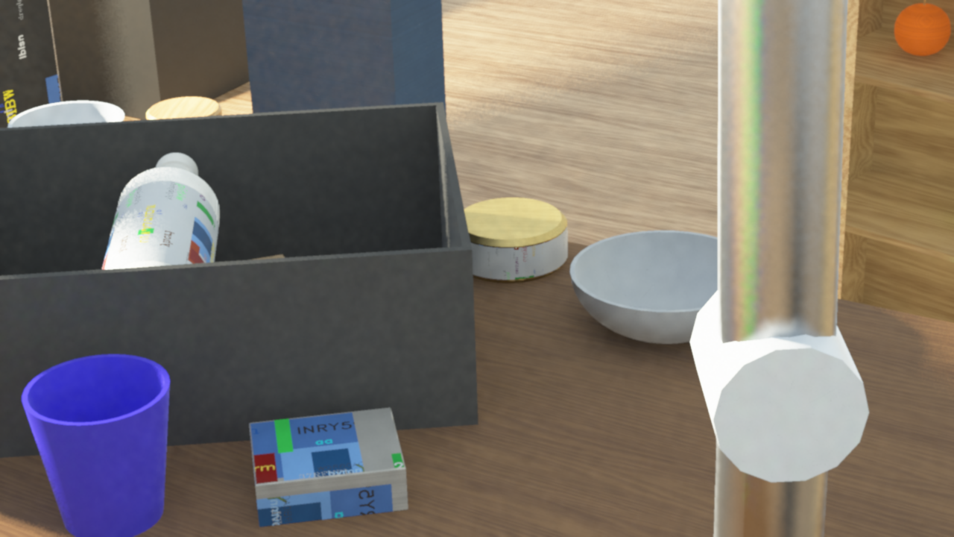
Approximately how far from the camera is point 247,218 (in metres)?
1.307

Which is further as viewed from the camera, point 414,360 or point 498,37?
point 498,37

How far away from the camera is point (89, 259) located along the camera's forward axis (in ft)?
4.299

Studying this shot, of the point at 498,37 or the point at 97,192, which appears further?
the point at 498,37

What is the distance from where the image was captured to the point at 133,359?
102.0cm

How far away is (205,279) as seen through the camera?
104.6 centimetres

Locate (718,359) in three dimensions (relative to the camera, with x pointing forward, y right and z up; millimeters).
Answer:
(813, 111, -42)

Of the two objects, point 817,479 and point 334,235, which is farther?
point 334,235

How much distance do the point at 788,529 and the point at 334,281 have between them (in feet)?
1.106

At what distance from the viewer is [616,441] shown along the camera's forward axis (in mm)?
1080

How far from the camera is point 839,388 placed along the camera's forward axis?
795mm

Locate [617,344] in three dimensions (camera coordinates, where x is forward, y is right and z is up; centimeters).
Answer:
(119.4, 9.5, -5.2)

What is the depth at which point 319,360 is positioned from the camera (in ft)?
3.528

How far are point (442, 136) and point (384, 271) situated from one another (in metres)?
0.196

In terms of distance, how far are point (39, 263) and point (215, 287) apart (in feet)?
1.016

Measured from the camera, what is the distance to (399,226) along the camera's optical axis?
1320 mm

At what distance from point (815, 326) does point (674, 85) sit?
9.743ft
